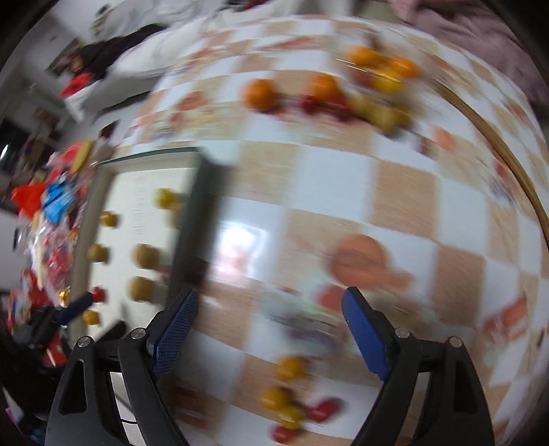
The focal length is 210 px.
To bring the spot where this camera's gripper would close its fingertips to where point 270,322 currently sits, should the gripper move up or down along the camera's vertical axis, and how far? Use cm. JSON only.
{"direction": "down", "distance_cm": 3.3}

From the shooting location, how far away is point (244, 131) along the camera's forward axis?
0.205 meters

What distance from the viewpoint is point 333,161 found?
0.171 metres

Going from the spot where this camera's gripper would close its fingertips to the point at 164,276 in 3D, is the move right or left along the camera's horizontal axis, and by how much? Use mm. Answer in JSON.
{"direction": "left", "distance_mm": 84}

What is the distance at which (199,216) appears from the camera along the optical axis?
18.7 centimetres

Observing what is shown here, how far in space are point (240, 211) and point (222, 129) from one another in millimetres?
107

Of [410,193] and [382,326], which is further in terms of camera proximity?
[410,193]

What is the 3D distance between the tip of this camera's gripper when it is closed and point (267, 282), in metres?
0.035

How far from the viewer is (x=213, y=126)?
22.0cm

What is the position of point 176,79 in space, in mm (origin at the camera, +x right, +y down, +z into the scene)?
(-169, -283, 282)

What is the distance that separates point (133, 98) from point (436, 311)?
2.354 metres

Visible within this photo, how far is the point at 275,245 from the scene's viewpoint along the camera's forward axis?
169 millimetres

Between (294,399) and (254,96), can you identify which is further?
(254,96)

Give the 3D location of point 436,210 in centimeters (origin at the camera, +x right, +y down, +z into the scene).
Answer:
(14.2, -2.1, 13.7)

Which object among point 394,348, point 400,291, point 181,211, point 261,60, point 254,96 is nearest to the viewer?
point 394,348

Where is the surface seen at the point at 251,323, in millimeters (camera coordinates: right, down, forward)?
(-14, 72, 160)

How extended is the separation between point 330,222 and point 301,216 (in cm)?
2.4

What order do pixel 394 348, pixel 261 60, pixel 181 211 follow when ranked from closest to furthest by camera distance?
pixel 394 348, pixel 181 211, pixel 261 60

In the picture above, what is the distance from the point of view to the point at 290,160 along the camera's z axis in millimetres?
182

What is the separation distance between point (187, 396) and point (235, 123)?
0.984ft

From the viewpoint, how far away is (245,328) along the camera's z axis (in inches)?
6.32

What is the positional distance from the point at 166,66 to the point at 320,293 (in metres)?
1.266

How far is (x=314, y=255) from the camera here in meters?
0.159

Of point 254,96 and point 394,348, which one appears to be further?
point 254,96

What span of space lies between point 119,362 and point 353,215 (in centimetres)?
17.4

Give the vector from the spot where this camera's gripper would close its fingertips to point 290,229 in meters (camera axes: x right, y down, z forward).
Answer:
(0.016, -0.041, 0.039)

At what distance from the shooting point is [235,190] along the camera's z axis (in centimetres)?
19.0
